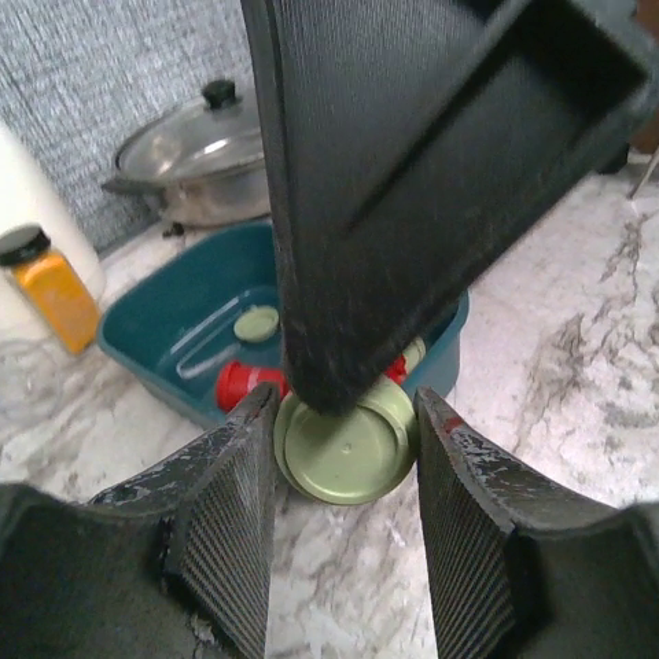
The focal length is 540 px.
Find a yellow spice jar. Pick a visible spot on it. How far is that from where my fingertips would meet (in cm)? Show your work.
Where the fingertips would meet: pixel (333, 396), depth ≈ 15.0 cm
Yellow spice jar: pixel (50, 286), depth ≈ 42.7 cm
Ahead = object depth − fingertip depth = 42.7 − 15.0 = 27.7 cm
Right of the fingertips ≈ -23.9 cm
Down from the fingertips ≈ -5.4 cm
Total distance = √(ahead² + right² + down²) = √(27.7² + (-23.9)² + (-5.4)²) = 37.0 cm
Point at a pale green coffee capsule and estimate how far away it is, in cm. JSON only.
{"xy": [346, 444], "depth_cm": 12.9}
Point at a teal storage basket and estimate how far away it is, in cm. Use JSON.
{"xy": [165, 323], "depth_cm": 42.4}
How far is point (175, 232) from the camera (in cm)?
59.7
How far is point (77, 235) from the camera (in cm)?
50.0
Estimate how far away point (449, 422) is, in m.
0.112
